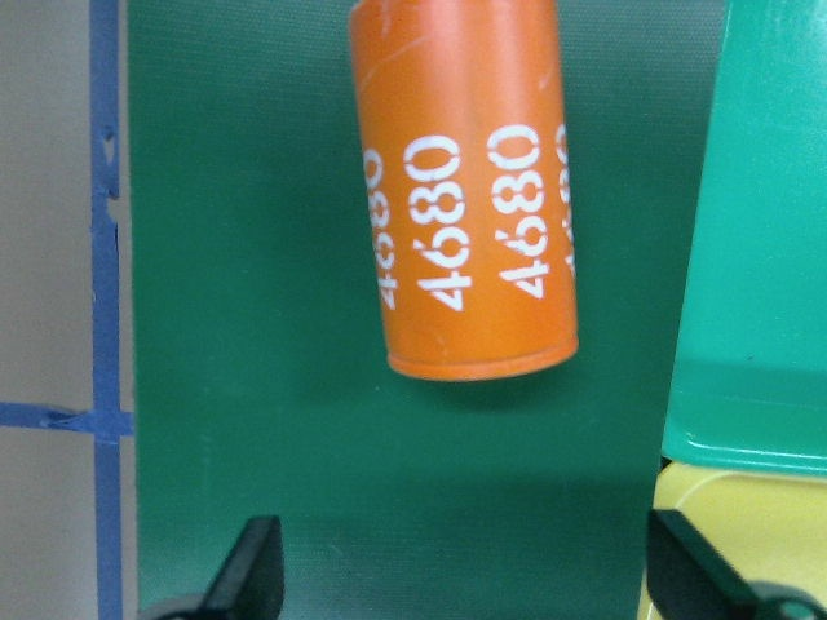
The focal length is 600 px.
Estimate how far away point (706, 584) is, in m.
0.115
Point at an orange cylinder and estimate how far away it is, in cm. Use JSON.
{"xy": [458, 80], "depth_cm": 12.1}
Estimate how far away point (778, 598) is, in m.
0.105
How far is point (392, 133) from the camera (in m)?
0.128
